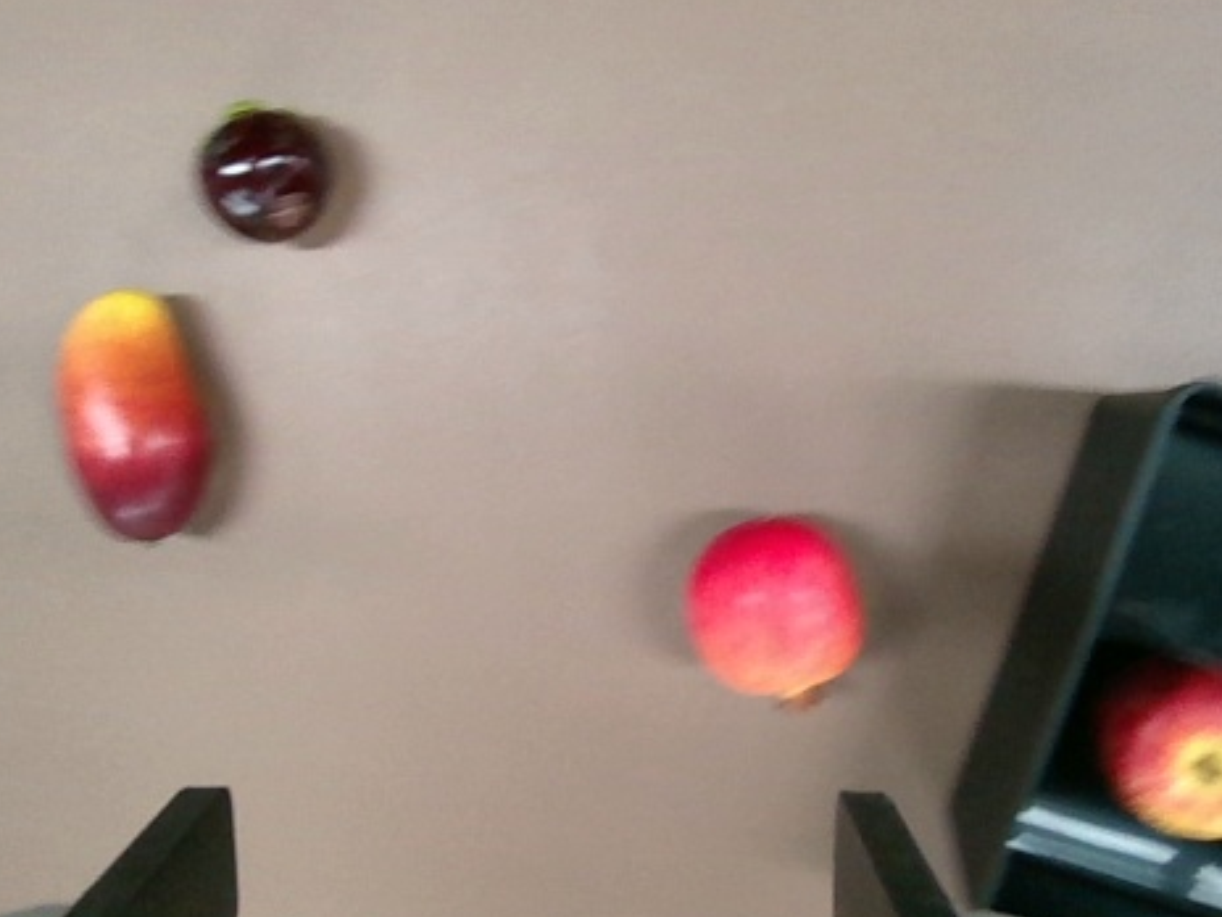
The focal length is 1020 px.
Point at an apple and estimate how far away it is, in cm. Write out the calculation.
Position in the image: (1196, 749)
Opposite edges: (1185, 839), (1207, 666)
Apparent span = sqrt((1207 - 1185)^2 + (839 - 666)^2) = 174 px
True span: about 7.2 cm
Depth = focal length * true span / apparent span = 1020 * 7.2 / 174 = 42.2 cm
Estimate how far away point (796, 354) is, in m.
0.48
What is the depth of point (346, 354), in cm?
50.9
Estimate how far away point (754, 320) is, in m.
0.48
